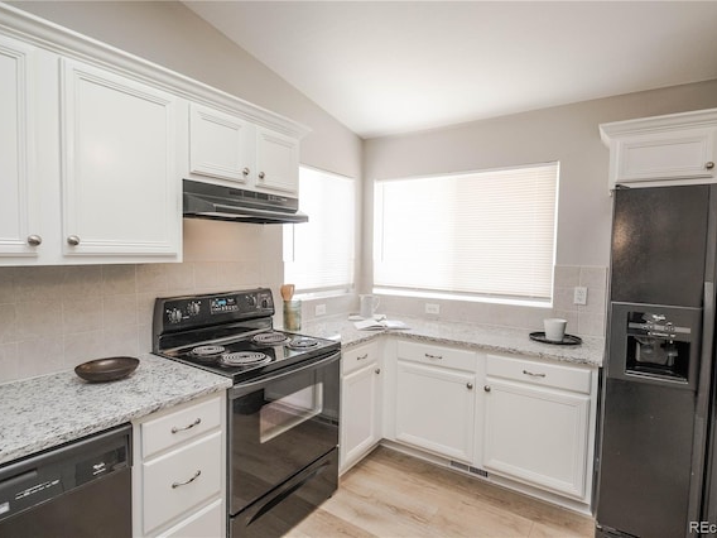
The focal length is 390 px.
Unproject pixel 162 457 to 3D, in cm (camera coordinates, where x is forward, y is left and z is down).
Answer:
(140, 70, 68)

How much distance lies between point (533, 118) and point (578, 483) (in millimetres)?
2269

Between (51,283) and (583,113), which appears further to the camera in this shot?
(583,113)

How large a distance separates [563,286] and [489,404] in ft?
3.12

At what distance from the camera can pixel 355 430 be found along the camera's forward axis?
8.03ft

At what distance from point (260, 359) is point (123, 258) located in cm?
72

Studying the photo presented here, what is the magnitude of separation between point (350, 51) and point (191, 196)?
1.27m

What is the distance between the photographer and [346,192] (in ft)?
10.8

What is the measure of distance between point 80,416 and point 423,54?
229 centimetres

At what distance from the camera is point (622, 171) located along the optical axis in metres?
1.95

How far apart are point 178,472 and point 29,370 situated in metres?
0.75

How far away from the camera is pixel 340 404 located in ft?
7.44

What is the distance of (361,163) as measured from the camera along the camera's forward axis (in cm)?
339

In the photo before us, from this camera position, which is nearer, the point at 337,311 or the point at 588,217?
the point at 588,217

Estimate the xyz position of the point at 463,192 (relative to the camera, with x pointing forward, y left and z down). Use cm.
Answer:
(295, -82, -59)

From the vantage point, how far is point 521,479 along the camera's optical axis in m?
2.22

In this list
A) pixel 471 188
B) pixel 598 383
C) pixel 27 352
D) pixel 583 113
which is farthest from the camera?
pixel 471 188

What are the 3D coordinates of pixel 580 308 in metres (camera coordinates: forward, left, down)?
(2.49, -1.46, 0.26)

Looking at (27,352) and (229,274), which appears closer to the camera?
(27,352)

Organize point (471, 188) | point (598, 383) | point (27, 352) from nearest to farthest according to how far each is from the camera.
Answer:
point (27, 352), point (598, 383), point (471, 188)

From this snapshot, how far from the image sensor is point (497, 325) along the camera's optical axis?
9.14 feet

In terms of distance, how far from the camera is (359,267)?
11.3ft

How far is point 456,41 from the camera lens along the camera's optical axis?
2035 mm
